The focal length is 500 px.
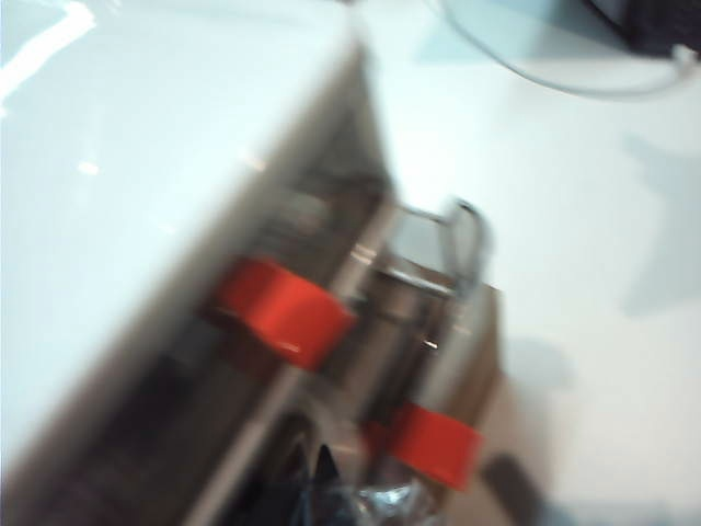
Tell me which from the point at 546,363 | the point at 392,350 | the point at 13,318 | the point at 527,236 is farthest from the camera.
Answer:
the point at 527,236

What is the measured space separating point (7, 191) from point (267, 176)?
5.7 cm

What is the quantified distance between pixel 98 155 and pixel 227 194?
0.035 m

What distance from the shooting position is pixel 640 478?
26.3cm

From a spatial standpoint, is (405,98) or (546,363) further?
(405,98)

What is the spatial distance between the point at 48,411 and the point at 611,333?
1.023 ft

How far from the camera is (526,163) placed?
40.9 centimetres

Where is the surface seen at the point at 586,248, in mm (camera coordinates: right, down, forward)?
(159, -11, 350)

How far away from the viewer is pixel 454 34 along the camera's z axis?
537 mm

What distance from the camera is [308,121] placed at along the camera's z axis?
105 mm

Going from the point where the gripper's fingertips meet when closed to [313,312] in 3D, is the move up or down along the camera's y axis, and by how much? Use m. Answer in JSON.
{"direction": "up", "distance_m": 0.027}

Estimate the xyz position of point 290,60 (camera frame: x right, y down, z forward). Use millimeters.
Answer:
(-15, -46, 112)

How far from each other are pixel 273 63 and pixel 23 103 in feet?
0.222

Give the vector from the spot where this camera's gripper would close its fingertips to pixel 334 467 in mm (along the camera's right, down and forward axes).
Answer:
(5, -2, -8)

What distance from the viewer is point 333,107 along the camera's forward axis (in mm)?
112

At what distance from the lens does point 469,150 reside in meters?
0.432

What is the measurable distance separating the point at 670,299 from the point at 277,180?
0.304 meters

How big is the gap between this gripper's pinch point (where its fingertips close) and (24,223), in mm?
73

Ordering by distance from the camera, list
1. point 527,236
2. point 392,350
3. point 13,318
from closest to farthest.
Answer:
point 13,318, point 392,350, point 527,236

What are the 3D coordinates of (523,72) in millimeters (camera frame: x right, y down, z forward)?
(155, -182, 476)

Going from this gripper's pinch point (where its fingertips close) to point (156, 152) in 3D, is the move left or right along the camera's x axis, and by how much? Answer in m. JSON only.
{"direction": "left", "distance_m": 0.033}

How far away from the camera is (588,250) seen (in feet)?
1.144

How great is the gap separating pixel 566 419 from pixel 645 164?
0.213 meters

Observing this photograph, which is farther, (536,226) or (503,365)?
(536,226)

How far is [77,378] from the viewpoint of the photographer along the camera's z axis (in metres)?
0.079

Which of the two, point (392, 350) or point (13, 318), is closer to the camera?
point (13, 318)

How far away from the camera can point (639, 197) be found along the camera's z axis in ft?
1.194
